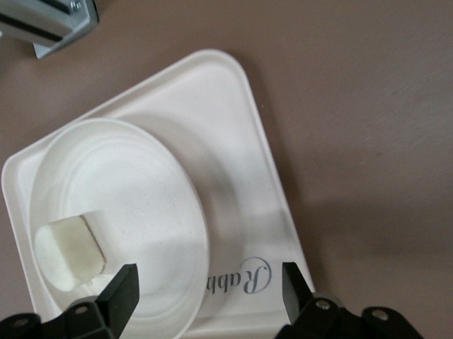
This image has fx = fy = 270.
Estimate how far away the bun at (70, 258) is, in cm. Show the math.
True size ≈ 6.3 cm
Endpoints: (50, 222), (84, 284)
Size in pixels = √((84 − 50)² + (284 − 222)²) = 71 px
Depth = focal length × true size ÷ size in pixels = 270 × 6.3 ÷ 71 = 24.0 cm
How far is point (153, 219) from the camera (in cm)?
24.1
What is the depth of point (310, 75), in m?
0.185
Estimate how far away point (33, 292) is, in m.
0.312
